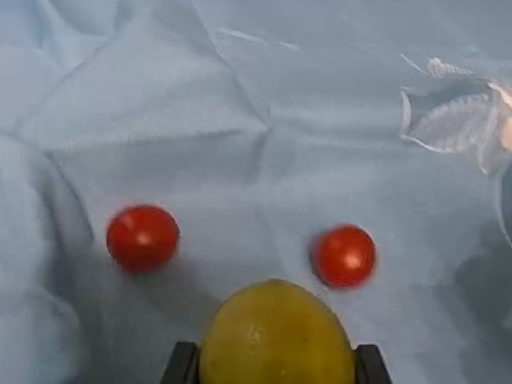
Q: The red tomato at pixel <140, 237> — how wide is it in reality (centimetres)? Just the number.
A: 3
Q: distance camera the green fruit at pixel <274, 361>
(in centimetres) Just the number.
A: 10
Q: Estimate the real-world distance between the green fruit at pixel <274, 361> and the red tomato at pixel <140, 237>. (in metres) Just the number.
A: 0.11
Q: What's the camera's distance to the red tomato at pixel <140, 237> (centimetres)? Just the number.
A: 20
